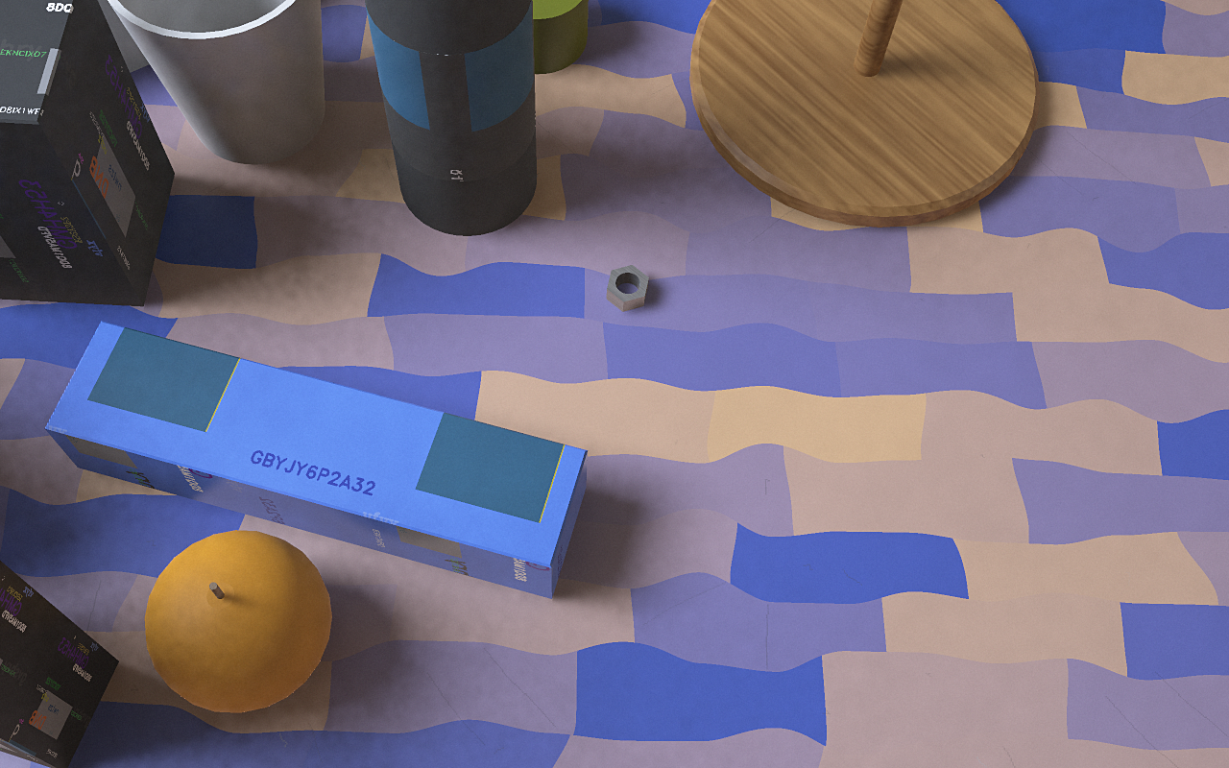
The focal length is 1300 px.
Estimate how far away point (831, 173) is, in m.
0.560
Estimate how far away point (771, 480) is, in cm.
51.0
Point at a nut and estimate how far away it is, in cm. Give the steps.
Location: (627, 277)
Endpoints: (622, 311), (632, 265)
Span in pixels = sqrt((632 - 622)**2 + (311 - 265)**2) = 47 px
Actual span ~ 2.1 cm
Depth = focal length * actual span / span in pixels = 1300 * 2.1 / 47 = 58.1 cm
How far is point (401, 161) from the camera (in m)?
0.528
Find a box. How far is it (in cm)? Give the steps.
Location: (323, 458)
Endpoints: (67, 385), (573, 525)
Span in pixels = sqrt((573 - 67)**2 + (525 - 385)**2) = 525 px
Actual span ~ 19.3 cm
Depth = focal length * actual span / span in pixels = 1300 * 19.3 / 525 = 47.8 cm
